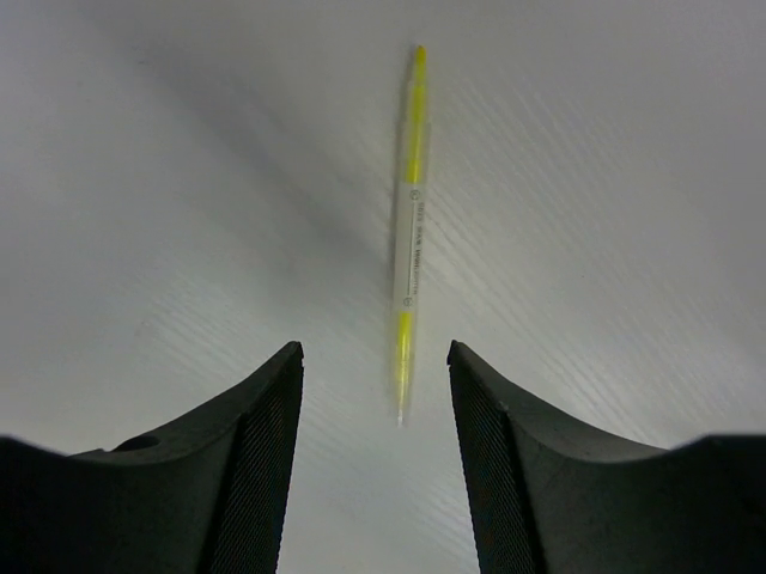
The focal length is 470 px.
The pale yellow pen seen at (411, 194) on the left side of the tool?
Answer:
no
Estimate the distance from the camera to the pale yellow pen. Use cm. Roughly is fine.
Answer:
18 cm
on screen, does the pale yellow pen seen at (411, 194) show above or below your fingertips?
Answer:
above
